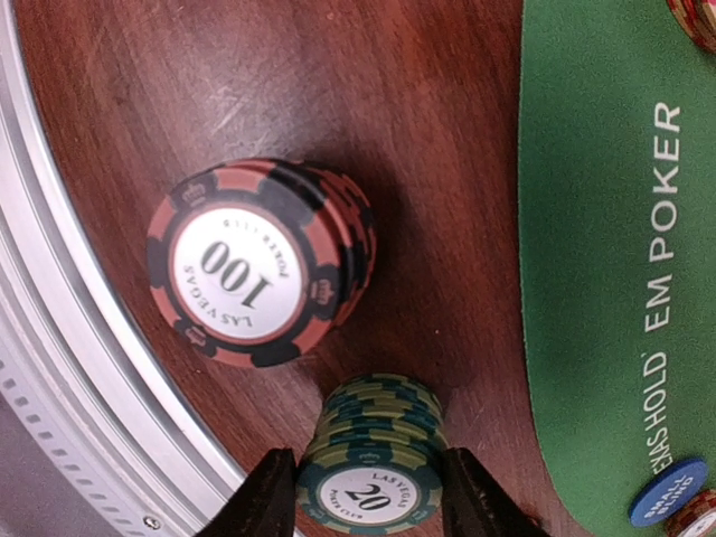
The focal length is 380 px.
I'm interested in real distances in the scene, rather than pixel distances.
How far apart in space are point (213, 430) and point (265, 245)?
9.6 centimetres

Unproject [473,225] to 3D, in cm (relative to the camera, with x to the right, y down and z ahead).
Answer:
(2.8, -1.0, 9.5)

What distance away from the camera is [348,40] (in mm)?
82

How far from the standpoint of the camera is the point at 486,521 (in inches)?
2.27

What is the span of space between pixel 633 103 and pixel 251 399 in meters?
0.15

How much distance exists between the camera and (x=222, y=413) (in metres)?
0.12

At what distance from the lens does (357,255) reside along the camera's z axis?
0.07m

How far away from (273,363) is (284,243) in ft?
0.08

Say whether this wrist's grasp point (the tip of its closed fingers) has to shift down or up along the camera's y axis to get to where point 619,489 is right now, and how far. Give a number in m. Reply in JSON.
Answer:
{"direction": "down", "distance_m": 0.046}

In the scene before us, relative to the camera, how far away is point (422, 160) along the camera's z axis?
0.09 meters

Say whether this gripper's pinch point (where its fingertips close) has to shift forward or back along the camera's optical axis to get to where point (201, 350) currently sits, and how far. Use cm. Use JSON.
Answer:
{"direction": "back", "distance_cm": 2.0}

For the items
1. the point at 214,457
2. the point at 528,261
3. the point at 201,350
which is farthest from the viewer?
the point at 214,457

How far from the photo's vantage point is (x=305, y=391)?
11.4cm

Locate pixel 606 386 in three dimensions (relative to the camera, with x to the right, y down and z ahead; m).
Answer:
(0.082, 0.041, 0.105)

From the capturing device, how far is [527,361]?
0.10m

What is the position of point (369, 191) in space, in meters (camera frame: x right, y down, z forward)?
(0.002, -0.019, 0.094)

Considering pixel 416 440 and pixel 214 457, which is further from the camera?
pixel 214 457

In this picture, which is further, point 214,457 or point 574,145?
point 214,457

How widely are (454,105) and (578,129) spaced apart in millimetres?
33

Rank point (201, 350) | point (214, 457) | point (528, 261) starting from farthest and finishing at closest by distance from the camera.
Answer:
point (214, 457), point (528, 261), point (201, 350)

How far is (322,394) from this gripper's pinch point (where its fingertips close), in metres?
0.03

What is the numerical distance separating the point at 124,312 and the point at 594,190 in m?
0.15

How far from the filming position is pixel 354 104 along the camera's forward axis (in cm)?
8.7

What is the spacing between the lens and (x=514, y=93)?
0.273 feet

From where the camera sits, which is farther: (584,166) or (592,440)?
(592,440)

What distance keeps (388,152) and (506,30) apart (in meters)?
0.04

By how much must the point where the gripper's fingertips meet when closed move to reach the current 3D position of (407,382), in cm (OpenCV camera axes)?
(1.1, -2.1, 1.4)
